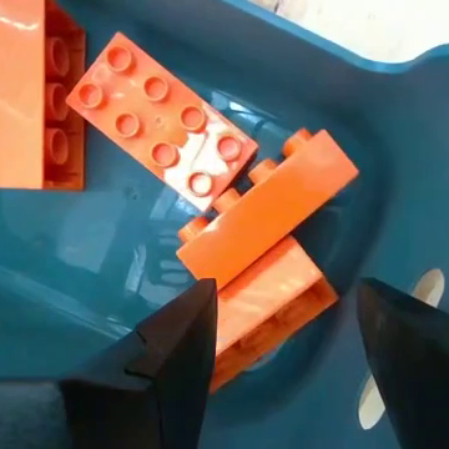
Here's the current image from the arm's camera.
If the gripper moves 50mm in the direction it points, is it still short of the orange studded block near [227, 242], or not? (yes/no) no
pointing at the orange studded block near [227, 242]: required horizontal and vertical move left by 17mm, then up by 5mm
